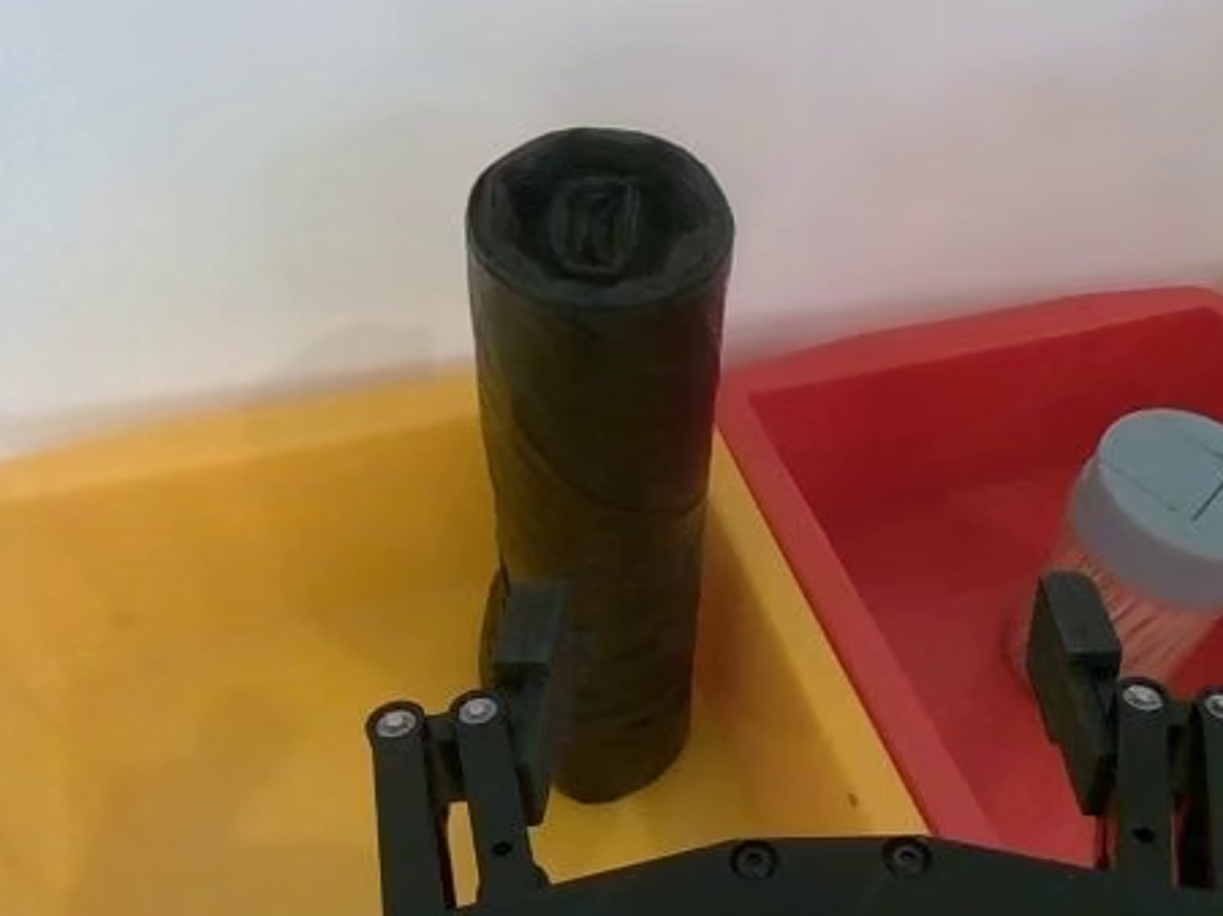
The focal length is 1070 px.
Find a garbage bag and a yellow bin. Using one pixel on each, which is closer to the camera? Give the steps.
Garbage bag: pixel (599, 444), depth ≈ 18.2 cm
Yellow bin: pixel (148, 756), depth ≈ 26.4 cm
Comparison: 18.2 < 26.4
Closer to the camera: garbage bag
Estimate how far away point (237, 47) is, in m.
0.19
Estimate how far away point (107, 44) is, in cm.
18.3
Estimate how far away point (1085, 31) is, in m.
0.28
